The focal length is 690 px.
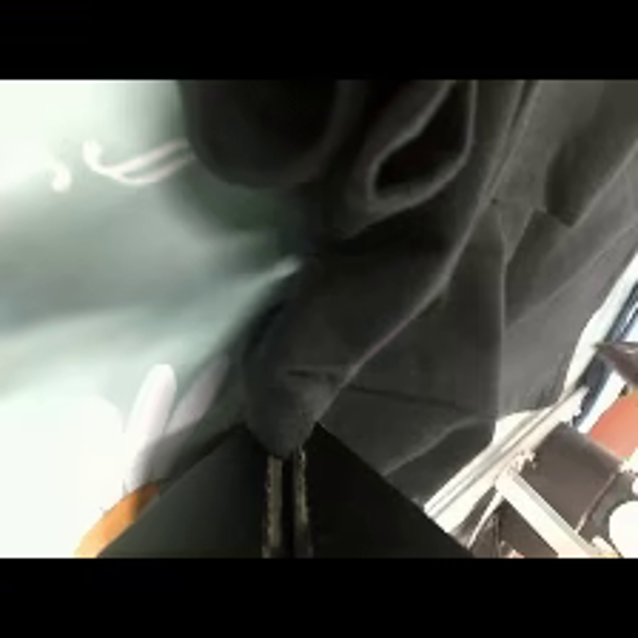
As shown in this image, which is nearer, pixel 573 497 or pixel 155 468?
pixel 155 468

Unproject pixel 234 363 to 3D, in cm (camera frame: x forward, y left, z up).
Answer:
(20.1, 1.8, -1.0)

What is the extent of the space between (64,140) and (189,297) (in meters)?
0.057

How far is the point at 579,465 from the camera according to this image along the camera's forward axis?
66.1cm

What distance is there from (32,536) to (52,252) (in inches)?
3.19

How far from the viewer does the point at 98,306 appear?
14.9 centimetres

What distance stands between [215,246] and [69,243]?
40 mm

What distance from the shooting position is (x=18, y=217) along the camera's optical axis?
0.403 feet

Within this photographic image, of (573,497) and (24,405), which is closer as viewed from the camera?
(24,405)

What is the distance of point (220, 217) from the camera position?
0.162 m

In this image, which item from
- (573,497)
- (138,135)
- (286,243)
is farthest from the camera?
(573,497)

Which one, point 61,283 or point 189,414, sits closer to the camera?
point 61,283

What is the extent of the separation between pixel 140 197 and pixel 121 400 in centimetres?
5.5

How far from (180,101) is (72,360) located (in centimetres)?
6.1

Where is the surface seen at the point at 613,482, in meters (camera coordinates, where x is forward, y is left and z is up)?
(0.640, -0.296, -0.143)

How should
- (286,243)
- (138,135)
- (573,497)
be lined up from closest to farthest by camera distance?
(138,135), (286,243), (573,497)

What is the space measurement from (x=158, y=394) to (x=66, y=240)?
60mm

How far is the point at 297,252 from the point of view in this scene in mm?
193

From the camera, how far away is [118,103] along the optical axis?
0.126 m

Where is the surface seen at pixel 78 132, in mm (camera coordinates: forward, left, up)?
(123, 39, 36)

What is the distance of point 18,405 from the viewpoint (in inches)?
5.77

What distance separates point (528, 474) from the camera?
675 mm

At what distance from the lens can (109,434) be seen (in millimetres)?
175
